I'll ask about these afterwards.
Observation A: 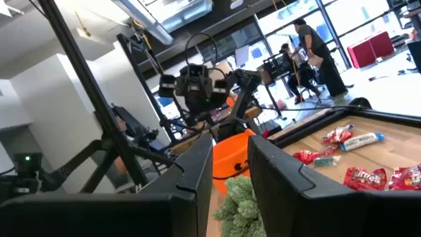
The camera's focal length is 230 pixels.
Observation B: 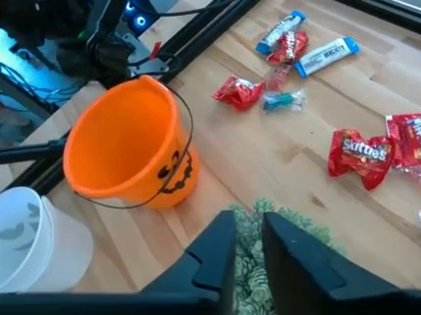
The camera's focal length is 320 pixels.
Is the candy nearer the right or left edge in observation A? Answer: right
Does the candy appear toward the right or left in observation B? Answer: right
